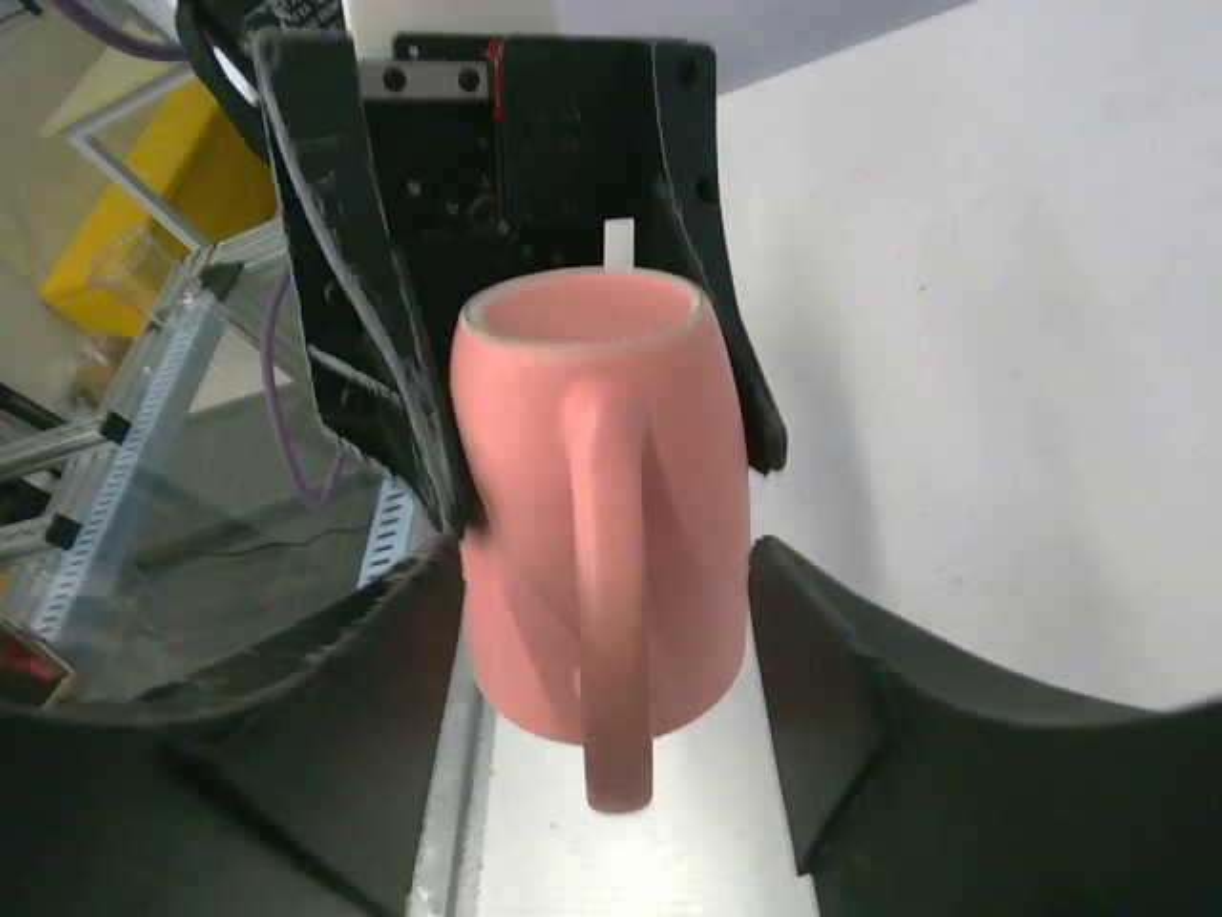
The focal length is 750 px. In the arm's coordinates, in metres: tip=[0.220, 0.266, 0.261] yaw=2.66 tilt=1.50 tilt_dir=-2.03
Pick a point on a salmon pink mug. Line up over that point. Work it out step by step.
Salmon pink mug: pixel (592, 381)
Where the gripper would land: (606, 551)
Offset right in the image ≈ 0.005 m
Offset up in the image ≈ 0.026 m
Image right, in the arm's axes = (cos(yaw), sin(yaw)) = (cos(2.66), sin(2.66)) = (-0.886, 0.463)
Image up, in the arm's axes = (-sin(yaw), cos(yaw)) = (-0.463, -0.886)
Move = offset right · image right + offset up · image up = 0.005 · (-0.886, 0.463) + 0.026 · (-0.463, -0.886) = (-0.016, -0.021) m
Target = tip + move = (0.220, 0.266) + (-0.016, -0.021) = (0.204, 0.245) m
Distance to move = √((-0.016)² + (-0.021)²) = 0.026 m
Lined up already (within 0.02 m)? 0.026 ≥ 0.02, so no
